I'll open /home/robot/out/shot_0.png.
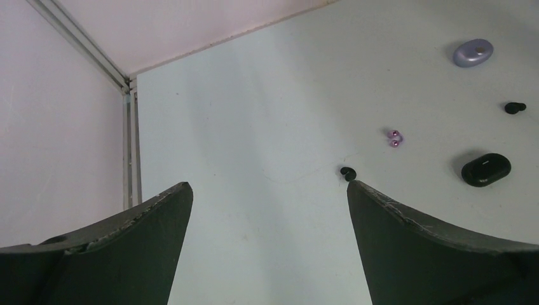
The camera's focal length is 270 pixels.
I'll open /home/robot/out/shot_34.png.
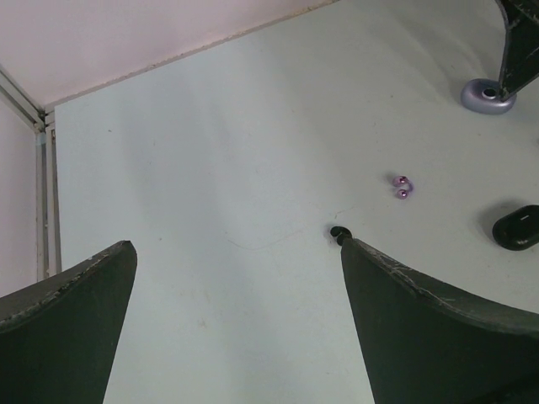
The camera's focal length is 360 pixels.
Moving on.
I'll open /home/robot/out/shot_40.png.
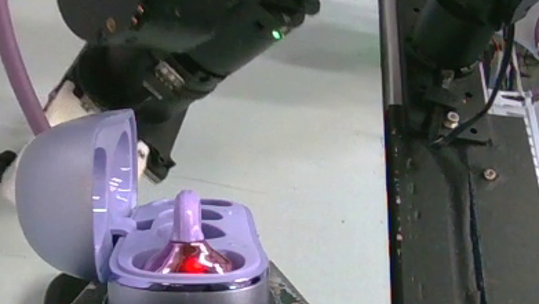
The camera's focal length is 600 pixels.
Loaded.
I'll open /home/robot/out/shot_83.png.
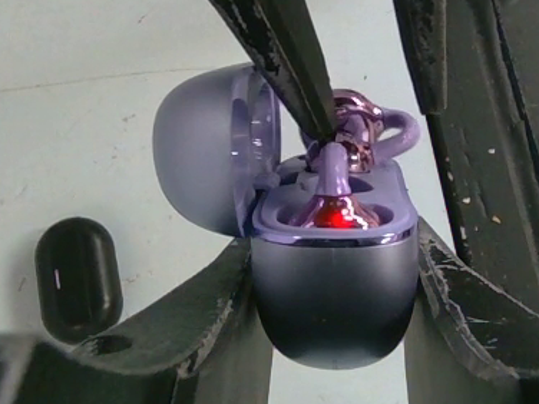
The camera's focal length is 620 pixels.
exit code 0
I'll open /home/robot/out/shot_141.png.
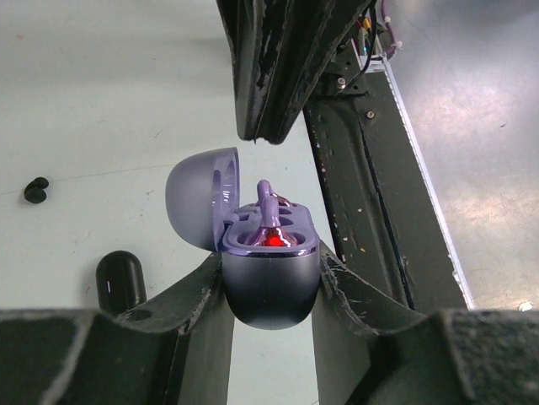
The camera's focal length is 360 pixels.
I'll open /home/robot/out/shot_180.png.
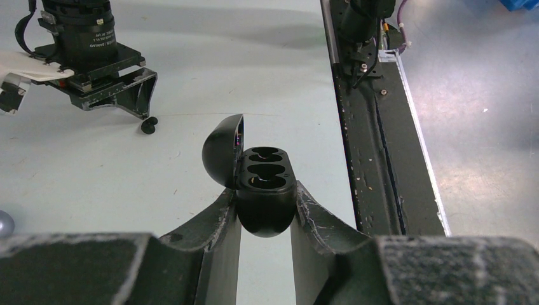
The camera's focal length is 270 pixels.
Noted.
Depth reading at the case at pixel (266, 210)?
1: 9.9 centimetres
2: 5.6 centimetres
1
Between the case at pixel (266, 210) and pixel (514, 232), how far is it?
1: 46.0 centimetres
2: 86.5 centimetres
1
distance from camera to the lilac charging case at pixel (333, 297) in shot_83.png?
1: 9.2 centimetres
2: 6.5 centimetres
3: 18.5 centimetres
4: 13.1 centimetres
1
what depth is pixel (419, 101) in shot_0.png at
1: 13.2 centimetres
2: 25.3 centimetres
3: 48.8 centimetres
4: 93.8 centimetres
3
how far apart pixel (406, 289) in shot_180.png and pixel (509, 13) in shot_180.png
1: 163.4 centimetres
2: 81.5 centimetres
2
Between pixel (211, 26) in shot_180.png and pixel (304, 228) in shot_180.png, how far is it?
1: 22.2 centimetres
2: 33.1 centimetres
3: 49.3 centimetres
3
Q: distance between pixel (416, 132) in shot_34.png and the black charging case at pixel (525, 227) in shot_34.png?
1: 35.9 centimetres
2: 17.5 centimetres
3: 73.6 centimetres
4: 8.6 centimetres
2
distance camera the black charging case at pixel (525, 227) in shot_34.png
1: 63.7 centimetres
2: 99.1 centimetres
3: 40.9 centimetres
3
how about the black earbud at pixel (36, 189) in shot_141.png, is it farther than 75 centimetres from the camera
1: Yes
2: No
2
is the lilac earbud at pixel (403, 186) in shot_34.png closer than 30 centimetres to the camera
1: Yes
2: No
2
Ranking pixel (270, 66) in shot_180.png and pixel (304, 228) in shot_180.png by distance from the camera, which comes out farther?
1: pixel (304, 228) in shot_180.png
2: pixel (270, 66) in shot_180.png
2
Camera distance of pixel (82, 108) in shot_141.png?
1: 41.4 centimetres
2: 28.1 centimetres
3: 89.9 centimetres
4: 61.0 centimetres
1
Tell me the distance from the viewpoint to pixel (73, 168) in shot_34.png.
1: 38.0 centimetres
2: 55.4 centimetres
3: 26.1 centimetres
2
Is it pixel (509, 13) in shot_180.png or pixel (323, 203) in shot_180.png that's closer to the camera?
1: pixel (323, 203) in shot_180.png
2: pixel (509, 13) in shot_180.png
1
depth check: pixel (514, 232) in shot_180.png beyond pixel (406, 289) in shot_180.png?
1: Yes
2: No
1
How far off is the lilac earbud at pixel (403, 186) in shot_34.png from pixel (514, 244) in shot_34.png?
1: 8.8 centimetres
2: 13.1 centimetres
2
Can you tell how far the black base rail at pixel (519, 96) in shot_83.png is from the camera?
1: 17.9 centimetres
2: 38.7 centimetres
2
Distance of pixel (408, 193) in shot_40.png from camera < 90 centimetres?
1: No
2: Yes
2
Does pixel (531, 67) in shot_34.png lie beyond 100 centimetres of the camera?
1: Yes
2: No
2
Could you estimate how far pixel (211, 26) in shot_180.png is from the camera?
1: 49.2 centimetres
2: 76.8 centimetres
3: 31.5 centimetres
1
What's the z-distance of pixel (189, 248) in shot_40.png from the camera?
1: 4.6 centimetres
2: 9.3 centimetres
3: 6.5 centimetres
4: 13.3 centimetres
2
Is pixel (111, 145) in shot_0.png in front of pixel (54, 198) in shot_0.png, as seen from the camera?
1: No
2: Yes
1
